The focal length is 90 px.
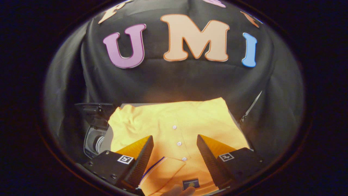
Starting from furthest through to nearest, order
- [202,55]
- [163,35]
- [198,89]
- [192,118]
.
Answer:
[198,89] → [202,55] → [163,35] → [192,118]

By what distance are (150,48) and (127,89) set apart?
0.35m

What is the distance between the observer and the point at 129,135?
0.551 feet

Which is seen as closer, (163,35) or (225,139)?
(225,139)

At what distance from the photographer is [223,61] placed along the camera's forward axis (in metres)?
0.39

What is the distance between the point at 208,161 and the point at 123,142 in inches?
6.65

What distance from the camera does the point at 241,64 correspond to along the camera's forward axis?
0.39m

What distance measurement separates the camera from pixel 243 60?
1.201 ft

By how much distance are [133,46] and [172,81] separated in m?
0.32

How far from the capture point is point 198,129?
0.19 meters

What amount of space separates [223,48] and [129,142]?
56.5 cm

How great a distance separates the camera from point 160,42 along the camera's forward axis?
0.33m

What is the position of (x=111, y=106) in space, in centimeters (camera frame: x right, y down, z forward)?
(-26.0, 2.1, 29.3)

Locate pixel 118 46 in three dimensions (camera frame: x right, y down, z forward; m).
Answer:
(-0.320, -0.348, 0.322)

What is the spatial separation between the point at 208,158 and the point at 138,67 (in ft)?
1.73

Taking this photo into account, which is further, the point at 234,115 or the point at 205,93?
the point at 234,115

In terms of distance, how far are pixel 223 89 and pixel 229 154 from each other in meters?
0.55

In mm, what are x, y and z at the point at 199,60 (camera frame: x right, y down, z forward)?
(119, -238, 403)

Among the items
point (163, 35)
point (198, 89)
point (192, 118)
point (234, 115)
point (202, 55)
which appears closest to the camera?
point (192, 118)

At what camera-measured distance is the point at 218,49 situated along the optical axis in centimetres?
34.1

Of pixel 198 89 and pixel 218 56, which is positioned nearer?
pixel 218 56

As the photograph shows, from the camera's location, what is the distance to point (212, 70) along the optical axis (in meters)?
0.44

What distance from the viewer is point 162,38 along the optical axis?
30.7cm
